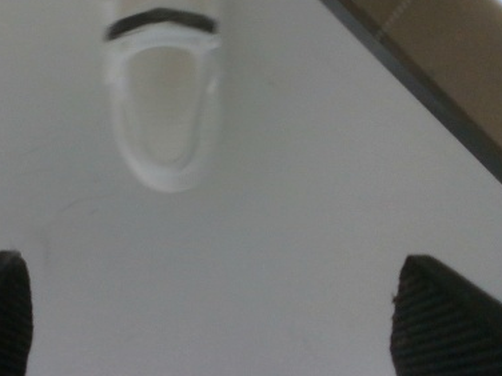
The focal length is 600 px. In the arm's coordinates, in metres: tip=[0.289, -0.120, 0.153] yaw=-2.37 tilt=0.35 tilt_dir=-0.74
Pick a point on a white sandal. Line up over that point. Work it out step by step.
White sandal: pixel (162, 70)
Going straight down, the gripper lands at: (199, 213)
Gap right in the picture ≈ -0.014 m
Gap up in the picture ≈ 0.056 m
Picture right, in the arm's axes = (cos(yaw), sin(yaw)) = (cos(-2.37), sin(-2.37)) = (-0.717, -0.697)
Picture up, in the arm's axes = (-sin(yaw), cos(yaw)) = (0.697, -0.717)
Move = gap right × picture right + gap up × picture up = -0.014 × (-0.717, -0.697) + 0.056 × (0.697, -0.717) = (0.049, -0.030) m
Goal = tip + move = (0.289, -0.120) + (0.049, -0.030) = (0.338, -0.150) m
Length of the move = √(0.049² + (-0.030)²) = 0.057 m
Already lined up (within 0.02 m)? 0.057 ≥ 0.02, so no
